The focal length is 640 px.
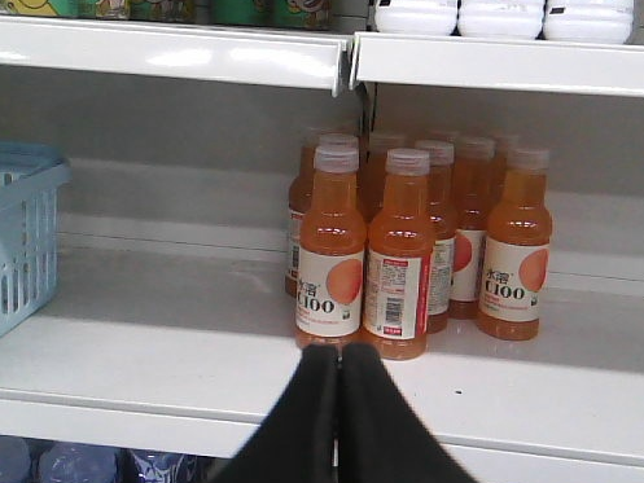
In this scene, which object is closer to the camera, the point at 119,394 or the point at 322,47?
the point at 322,47

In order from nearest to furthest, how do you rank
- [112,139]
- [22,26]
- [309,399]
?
1. [309,399]
2. [22,26]
3. [112,139]

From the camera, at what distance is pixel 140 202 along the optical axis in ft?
2.786

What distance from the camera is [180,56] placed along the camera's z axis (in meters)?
0.424

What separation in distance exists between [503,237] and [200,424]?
0.337 meters

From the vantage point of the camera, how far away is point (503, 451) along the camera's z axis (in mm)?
495

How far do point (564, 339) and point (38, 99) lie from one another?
27.16 inches

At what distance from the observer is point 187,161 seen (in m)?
0.824

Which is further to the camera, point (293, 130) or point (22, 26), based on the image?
point (293, 130)

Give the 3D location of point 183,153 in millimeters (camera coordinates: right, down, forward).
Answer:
(-177, -112, 821)

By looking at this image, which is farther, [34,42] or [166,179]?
[166,179]

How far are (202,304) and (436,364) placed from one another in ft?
0.869

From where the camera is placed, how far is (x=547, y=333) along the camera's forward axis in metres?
0.681

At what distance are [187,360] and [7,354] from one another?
0.528 feet

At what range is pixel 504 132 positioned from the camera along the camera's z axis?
76.0 cm

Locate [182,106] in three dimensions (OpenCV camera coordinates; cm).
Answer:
(-17.4, -16.8, 80.1)

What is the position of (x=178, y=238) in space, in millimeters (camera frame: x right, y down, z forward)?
(-191, -3, 856)

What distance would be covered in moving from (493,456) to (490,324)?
19.7cm

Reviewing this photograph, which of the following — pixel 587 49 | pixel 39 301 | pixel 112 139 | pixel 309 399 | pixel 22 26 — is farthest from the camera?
pixel 112 139

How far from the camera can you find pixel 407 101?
767mm

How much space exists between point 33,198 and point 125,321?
0.151 m

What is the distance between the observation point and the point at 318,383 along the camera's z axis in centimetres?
9.8

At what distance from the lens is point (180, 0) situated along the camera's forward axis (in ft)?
2.209
